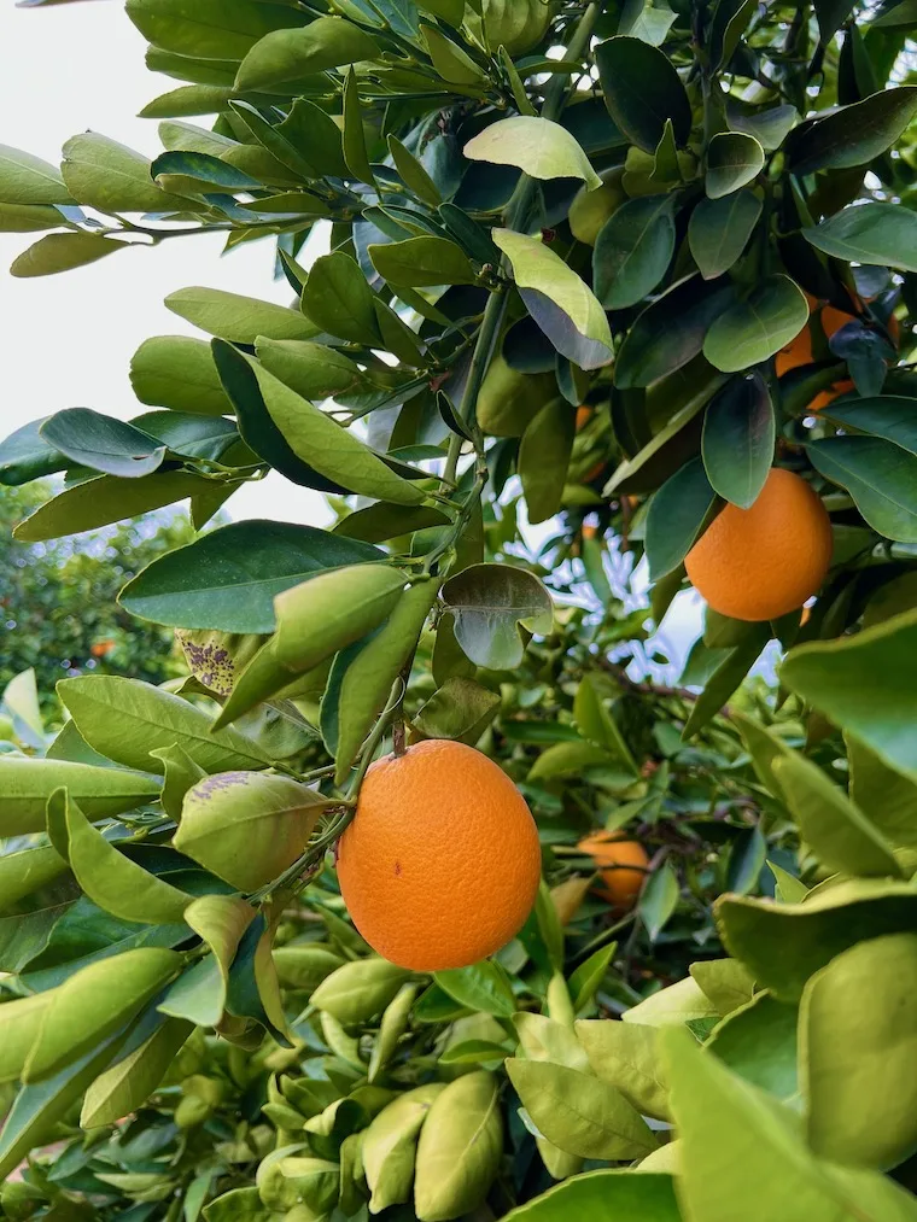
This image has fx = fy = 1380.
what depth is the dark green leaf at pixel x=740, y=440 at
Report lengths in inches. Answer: approximately 23.9 in
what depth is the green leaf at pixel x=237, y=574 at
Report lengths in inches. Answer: approximately 19.4 in
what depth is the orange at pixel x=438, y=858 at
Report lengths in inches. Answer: approximately 20.4 in
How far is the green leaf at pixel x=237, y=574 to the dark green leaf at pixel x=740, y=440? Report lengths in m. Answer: approximately 0.240 m
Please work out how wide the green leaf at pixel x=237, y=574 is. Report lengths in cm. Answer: approximately 3.8 cm
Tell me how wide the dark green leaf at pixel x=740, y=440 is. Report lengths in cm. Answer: approximately 3.1 cm
